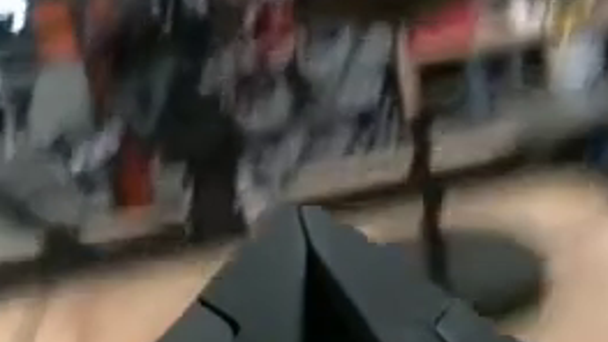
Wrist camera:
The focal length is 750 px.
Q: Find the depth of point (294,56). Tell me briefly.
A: Measured from the camera, point (294,56) is 233.1 centimeters away.
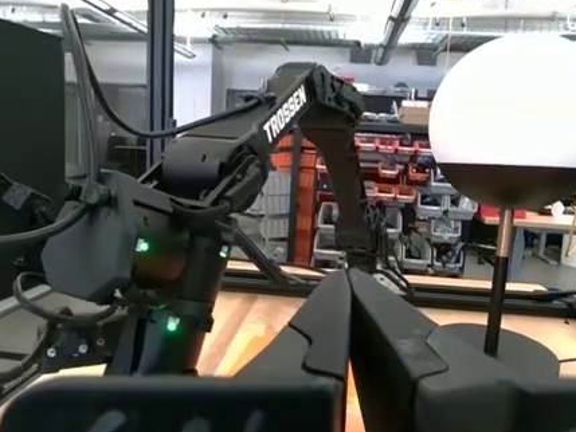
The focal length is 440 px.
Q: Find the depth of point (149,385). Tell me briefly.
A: Measured from the camera, point (149,385) is 3.6 centimeters away.
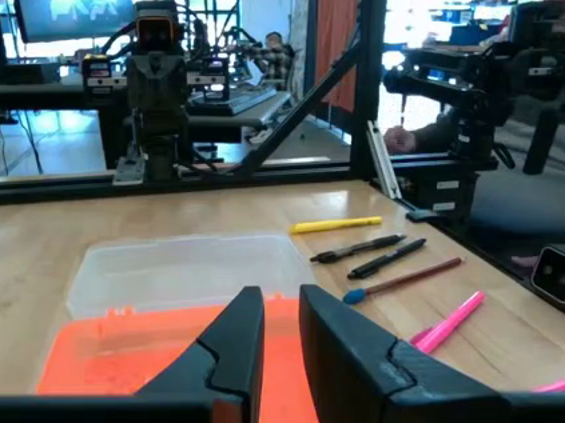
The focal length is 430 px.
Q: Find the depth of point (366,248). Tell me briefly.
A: Measured from the camera, point (366,248) is 54.8 centimeters away.
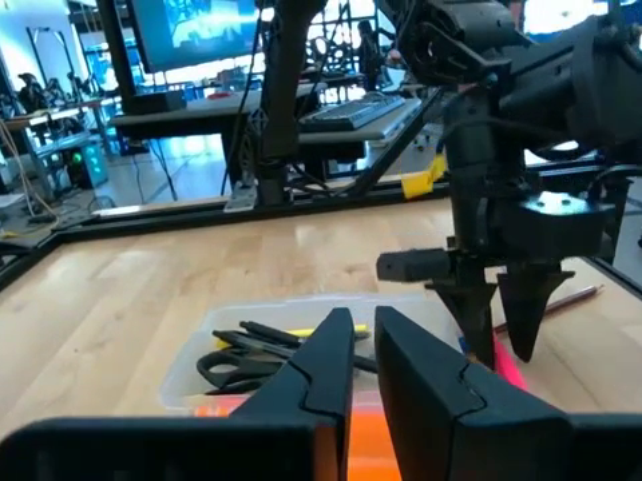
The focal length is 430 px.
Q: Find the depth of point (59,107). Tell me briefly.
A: Measured from the camera, point (59,107) is 405.3 centimeters away.
